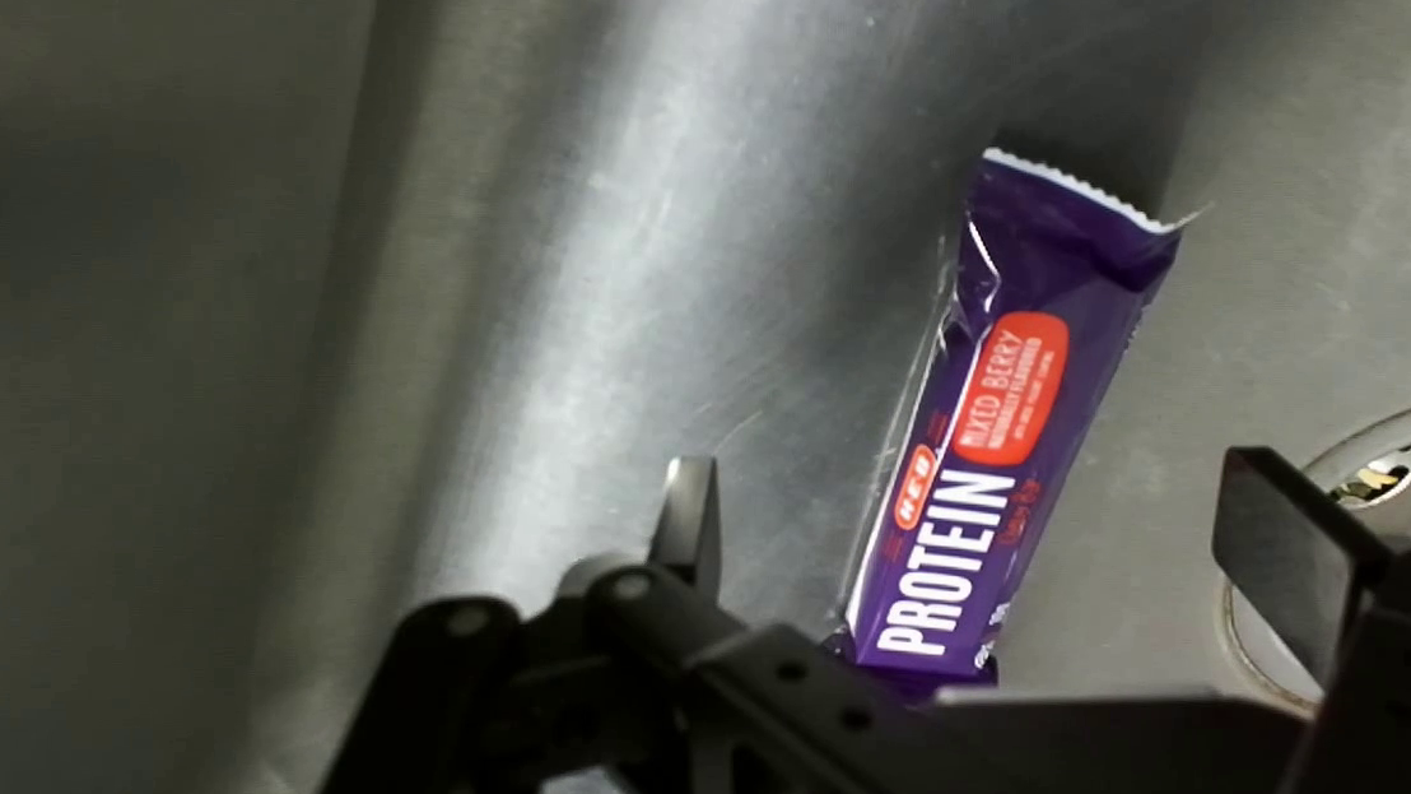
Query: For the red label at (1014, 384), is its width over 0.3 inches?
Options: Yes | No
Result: Yes
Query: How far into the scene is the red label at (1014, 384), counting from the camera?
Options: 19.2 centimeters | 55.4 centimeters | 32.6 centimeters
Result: 19.2 centimeters
